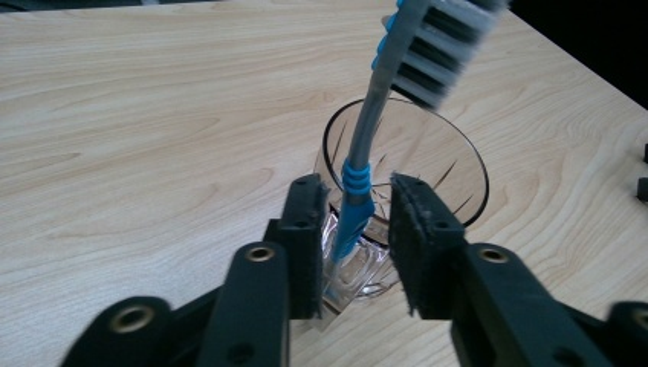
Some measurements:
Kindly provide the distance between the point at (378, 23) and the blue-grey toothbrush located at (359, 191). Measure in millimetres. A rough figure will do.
398mm
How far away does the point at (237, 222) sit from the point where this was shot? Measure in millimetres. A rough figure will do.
Close to 220mm.
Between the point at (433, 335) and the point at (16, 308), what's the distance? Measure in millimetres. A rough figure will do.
roughly 229mm
